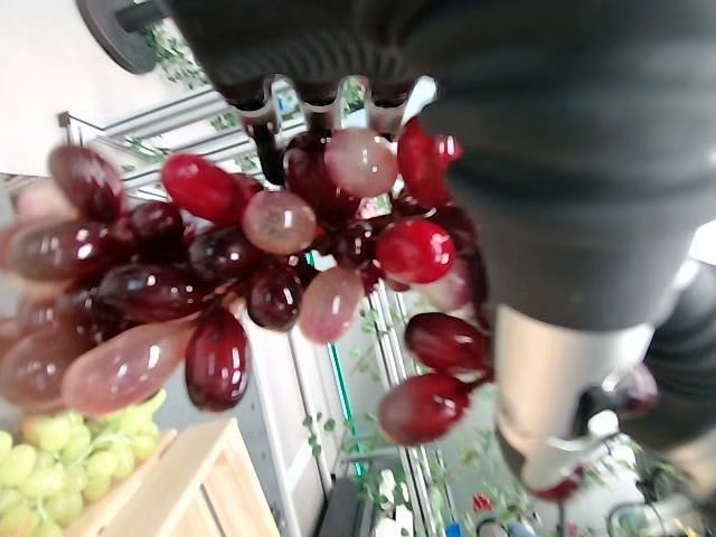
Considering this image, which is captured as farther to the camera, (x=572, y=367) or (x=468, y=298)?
(x=468, y=298)

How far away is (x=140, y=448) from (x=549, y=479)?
16.31 inches

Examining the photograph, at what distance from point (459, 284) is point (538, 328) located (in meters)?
0.061

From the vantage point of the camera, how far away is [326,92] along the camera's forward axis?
11.7cm

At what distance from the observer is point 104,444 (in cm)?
33.0

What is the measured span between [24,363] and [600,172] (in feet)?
0.524

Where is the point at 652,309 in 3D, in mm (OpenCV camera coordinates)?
(50, 4, 61)

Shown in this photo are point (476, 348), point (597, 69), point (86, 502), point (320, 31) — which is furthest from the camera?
point (86, 502)

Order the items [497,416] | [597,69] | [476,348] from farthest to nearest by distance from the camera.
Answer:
[476,348] > [497,416] > [597,69]

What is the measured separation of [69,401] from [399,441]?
0.107 metres

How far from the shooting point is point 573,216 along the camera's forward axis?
0.171ft

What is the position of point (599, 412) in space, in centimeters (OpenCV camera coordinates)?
(5.1, 2.7, 7.6)

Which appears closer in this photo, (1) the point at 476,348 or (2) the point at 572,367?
(2) the point at 572,367

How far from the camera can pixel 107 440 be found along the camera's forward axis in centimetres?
33.3

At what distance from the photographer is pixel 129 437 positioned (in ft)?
1.162

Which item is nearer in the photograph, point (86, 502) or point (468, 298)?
point (468, 298)

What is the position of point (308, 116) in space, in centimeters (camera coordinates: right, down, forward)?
(-2.1, -6.2, 12.7)

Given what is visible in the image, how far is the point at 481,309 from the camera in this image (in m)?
0.133

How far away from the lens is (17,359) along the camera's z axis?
112mm

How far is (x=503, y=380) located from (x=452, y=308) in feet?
0.169

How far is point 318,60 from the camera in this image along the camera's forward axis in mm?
69

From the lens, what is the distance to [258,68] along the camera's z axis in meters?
0.074

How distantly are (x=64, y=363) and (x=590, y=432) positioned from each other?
15.1 centimetres
